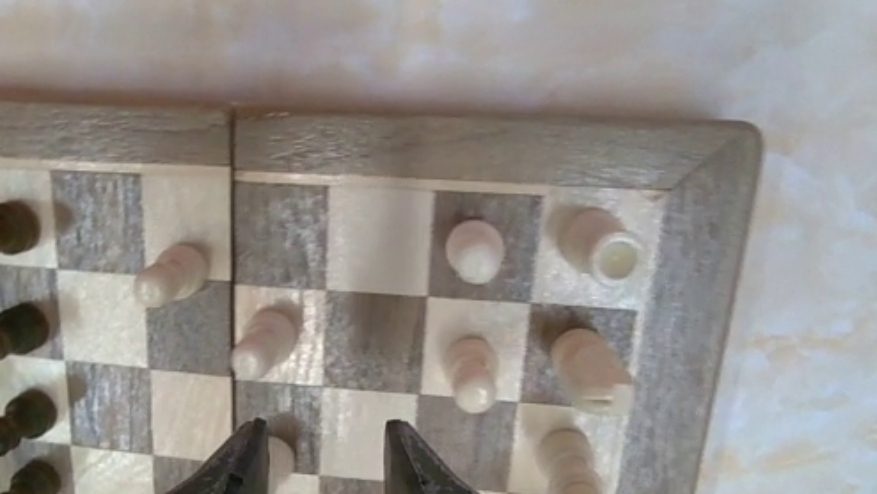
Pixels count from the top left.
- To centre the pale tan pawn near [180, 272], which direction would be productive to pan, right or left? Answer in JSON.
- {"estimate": "left"}
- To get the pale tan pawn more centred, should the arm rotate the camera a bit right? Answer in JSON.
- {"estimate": "no"}
